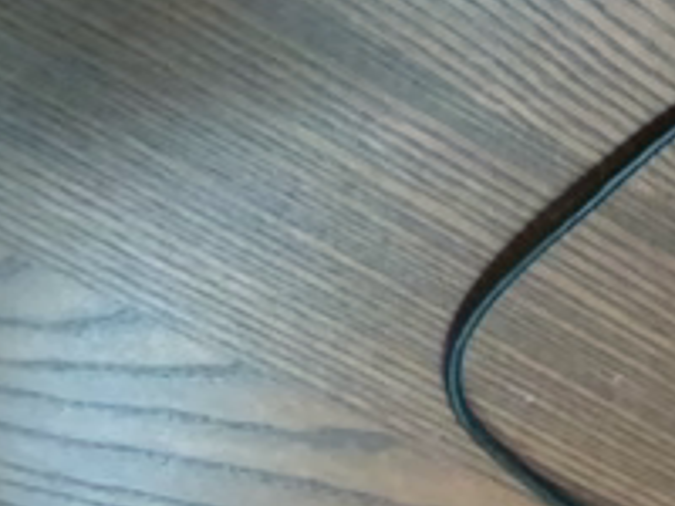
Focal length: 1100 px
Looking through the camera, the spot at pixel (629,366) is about 30 centimeters away.
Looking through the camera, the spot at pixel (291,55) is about 25 centimeters away.
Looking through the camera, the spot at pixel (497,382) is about 30 centimeters away.
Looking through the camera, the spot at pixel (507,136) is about 27 centimeters away.
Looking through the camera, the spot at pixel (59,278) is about 27 centimeters away.
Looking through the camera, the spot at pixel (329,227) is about 27 centimeters away.
